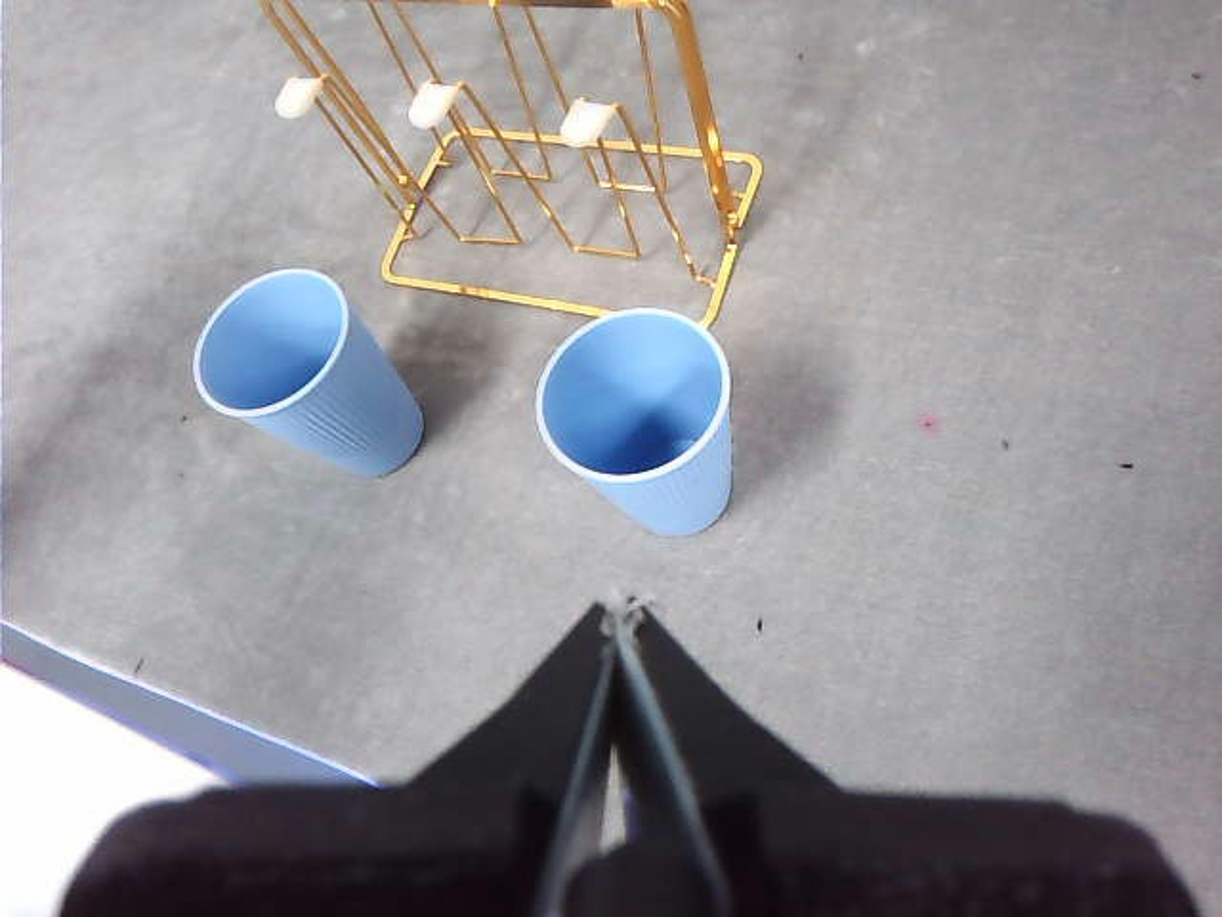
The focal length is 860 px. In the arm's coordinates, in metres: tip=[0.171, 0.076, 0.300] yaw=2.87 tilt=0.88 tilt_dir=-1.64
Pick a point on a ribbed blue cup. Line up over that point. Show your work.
Ribbed blue cup: pixel (291, 362)
Where the gripper would land: (773, 832)
Offset right in the image: about -0.242 m
Offset up in the image: about 0.234 m
Image right, in the arm's axes = (cos(yaw), sin(yaw)) = (cos(2.87), sin(2.87)) = (-0.963, 0.268)
Image up, in the arm's axes = (-sin(yaw), cos(yaw)) = (-0.268, -0.963)
Move = offset right * image right + offset up * image up = -0.242 * (-0.963, 0.268) + 0.234 * (-0.268, -0.963) = (0.170, -0.290) m
New position = tip + move = (0.171, 0.076) + (0.170, -0.290) = (0.341, -0.214) m
Length of the move = sqrt(0.170^2 + (-0.290)^2) = 0.336 m
Lined up to begin with (within 0.02 m)? 0.336 >= 0.02, so no
